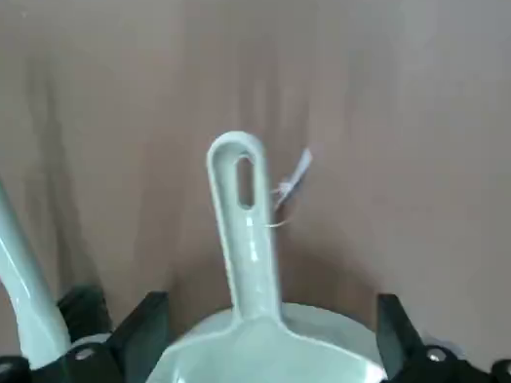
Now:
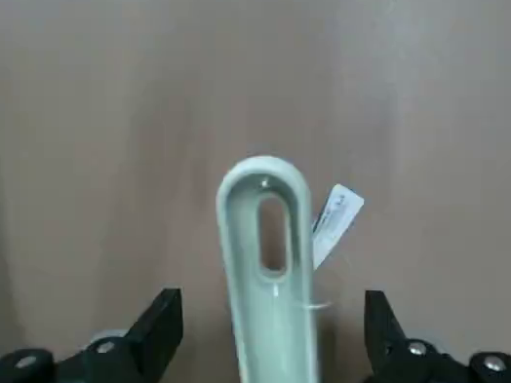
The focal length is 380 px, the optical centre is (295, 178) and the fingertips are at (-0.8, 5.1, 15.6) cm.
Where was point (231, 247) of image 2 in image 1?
[218, 195]
